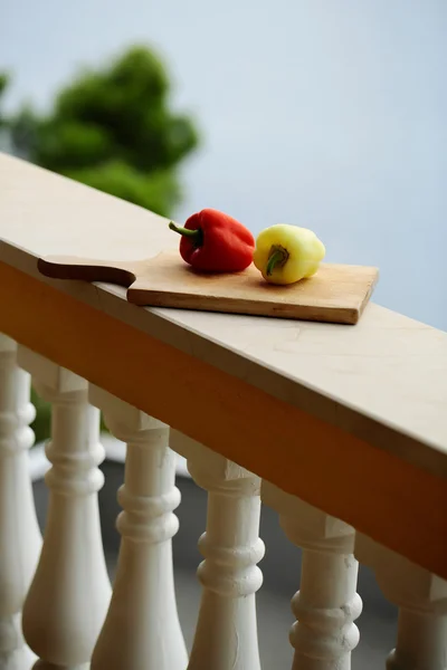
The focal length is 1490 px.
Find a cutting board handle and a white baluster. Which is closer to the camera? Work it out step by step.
Cutting board handle: at (87, 269), depth ~ 160.0 cm
White baluster: at (68, 528), depth ~ 180.1 cm
Comparison: 160.0 < 180.1
Answer: cutting board handle
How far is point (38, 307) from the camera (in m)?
1.75
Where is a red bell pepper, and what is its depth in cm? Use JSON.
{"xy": [215, 242], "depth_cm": 161.4}
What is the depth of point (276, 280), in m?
1.59
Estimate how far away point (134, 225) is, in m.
1.85
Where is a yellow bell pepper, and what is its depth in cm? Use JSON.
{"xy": [287, 254], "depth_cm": 154.5}
